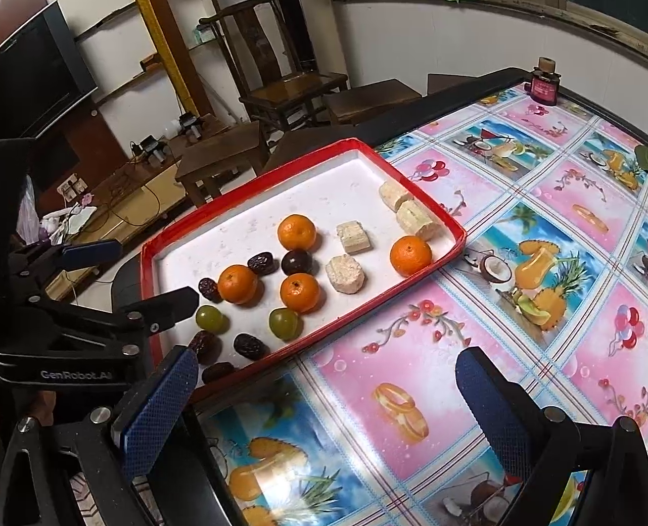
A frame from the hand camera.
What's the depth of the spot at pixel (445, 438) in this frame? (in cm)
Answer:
18.5
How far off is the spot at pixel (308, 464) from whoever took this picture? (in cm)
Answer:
19.4
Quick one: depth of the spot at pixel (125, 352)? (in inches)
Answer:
4.0
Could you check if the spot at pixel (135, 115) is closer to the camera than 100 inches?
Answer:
Yes.
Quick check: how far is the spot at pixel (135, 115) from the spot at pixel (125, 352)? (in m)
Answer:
2.056
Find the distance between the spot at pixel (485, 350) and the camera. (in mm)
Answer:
217
